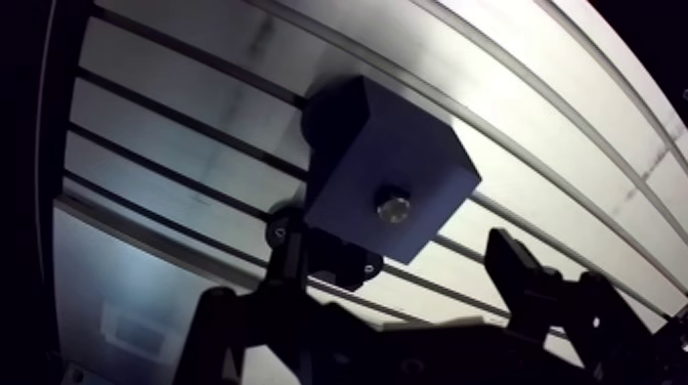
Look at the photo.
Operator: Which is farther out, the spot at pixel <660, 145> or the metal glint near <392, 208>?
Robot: The spot at pixel <660, 145>.
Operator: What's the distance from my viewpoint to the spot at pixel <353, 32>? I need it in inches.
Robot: 9.0 inches.
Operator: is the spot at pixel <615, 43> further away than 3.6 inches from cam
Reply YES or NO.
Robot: YES.
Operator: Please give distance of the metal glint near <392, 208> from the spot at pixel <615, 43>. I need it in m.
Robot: 0.215 meters.
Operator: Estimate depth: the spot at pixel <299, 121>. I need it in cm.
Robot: 26.6 centimeters.
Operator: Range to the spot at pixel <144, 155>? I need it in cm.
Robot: 28.2 centimeters.
